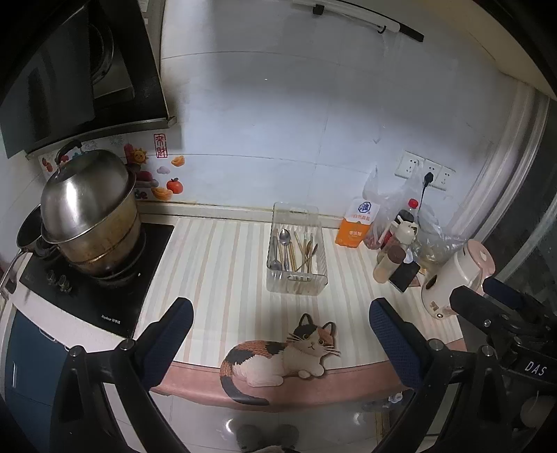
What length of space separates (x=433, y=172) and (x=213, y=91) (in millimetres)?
711

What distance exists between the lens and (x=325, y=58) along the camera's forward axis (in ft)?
1.18

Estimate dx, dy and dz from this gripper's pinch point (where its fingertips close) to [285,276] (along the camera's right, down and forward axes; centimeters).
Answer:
(1.1, 5.5, 34.6)

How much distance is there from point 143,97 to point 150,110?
4.0 centimetres

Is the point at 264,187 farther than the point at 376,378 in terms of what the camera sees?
Yes

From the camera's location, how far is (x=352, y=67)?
1.212 feet

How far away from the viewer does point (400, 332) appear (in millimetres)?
80

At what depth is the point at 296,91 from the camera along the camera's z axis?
42.9cm

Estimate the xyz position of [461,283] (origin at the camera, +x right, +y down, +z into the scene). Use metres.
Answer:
(0.486, 0.124, 0.409)

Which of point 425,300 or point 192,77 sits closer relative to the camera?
point 192,77

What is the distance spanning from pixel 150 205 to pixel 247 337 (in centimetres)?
55.6

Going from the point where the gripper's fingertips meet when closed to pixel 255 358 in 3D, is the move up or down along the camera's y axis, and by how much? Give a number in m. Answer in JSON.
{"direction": "down", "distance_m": 0.229}

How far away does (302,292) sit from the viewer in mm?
532

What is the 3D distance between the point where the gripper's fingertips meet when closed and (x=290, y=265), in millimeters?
475

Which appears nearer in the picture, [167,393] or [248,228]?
[167,393]

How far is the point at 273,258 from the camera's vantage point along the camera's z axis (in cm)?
61.3

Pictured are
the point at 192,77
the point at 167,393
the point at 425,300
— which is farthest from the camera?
the point at 425,300

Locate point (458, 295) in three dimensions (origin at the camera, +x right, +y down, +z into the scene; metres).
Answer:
(0.120, 0.039, 0.102)

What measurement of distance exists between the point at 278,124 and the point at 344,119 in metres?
0.17

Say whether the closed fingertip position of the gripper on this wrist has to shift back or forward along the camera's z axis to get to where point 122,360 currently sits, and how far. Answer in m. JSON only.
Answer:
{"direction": "back", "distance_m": 0.074}

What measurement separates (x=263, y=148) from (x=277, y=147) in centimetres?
4.0

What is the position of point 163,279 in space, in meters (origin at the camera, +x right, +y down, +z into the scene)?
(-0.317, 0.116, 0.509)

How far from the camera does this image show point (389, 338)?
0.289 ft

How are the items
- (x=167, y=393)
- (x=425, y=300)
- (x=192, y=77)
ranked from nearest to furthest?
(x=167, y=393)
(x=192, y=77)
(x=425, y=300)

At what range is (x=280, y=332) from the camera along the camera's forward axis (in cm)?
46.3

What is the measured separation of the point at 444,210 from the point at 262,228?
0.73 metres

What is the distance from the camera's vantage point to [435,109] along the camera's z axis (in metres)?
0.41
